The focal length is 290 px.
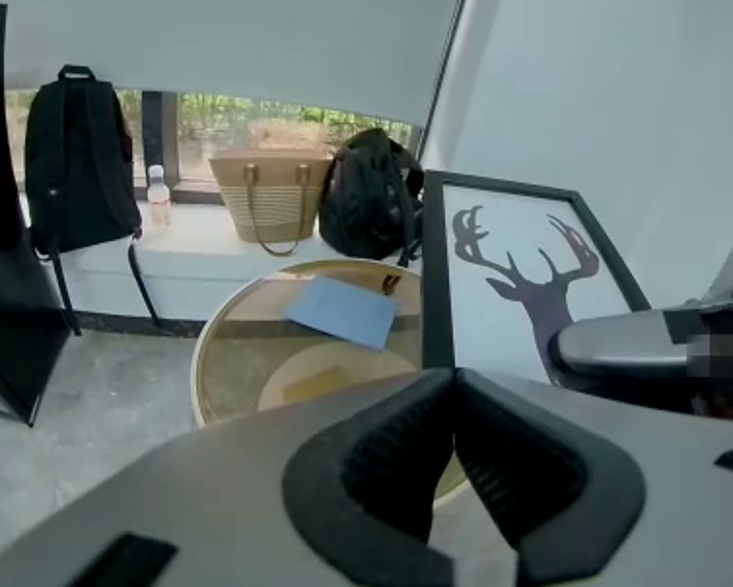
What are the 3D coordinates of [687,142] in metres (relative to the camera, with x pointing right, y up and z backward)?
(1.363, 0.599, -0.675)

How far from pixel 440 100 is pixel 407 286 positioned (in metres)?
0.661

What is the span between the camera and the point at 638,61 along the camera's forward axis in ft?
1.828

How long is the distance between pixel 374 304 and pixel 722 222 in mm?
1406

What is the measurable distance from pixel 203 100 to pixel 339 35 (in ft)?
1.870

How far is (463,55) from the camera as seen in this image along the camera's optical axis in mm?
685

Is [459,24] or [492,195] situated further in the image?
[459,24]

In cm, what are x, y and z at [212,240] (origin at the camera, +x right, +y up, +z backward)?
(-50.4, 15.5, -95.2)

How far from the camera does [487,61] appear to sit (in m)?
0.604

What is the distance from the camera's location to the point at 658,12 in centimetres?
41.3

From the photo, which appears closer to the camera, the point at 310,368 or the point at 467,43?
the point at 310,368

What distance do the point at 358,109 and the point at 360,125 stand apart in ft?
0.599

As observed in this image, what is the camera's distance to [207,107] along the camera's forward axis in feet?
3.130

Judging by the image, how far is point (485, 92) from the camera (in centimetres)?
66.3

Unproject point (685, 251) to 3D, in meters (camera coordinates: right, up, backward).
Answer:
(1.360, 0.107, -0.805)

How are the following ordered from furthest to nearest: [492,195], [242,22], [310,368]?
[242,22]
[310,368]
[492,195]

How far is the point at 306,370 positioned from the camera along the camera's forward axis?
577 mm

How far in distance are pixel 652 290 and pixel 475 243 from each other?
59.26 inches

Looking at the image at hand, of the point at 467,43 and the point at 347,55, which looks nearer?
the point at 467,43

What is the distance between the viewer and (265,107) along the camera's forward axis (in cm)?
99.2

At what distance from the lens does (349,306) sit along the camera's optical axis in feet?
2.277

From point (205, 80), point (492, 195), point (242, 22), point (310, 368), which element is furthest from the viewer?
point (205, 80)

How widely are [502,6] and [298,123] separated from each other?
32.52 inches
